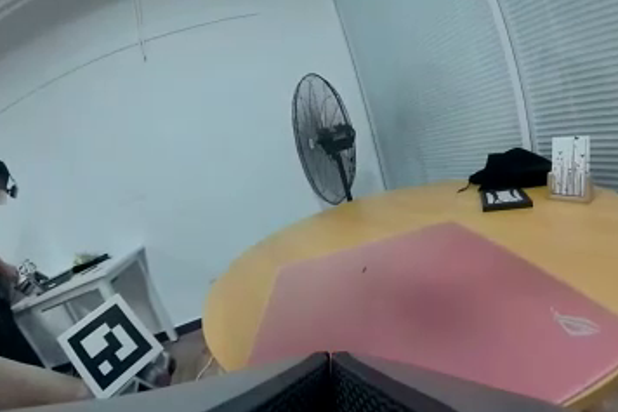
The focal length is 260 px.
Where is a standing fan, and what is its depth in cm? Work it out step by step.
Location: (328, 148)
Edge pixels: (295, 145), (354, 131)
Size in the image = √((354 - 295)² + (145 - 131)²) = 61 px
Actual size ≈ 35.9 cm
Distance from the camera = focal length · actual size / size in the image = 260 · 35.9 / 61 = 153.0 cm
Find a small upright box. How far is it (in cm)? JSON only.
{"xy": [573, 167], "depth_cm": 44.5}
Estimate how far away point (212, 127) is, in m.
1.523
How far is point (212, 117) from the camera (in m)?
1.514
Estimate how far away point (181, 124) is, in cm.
145.2
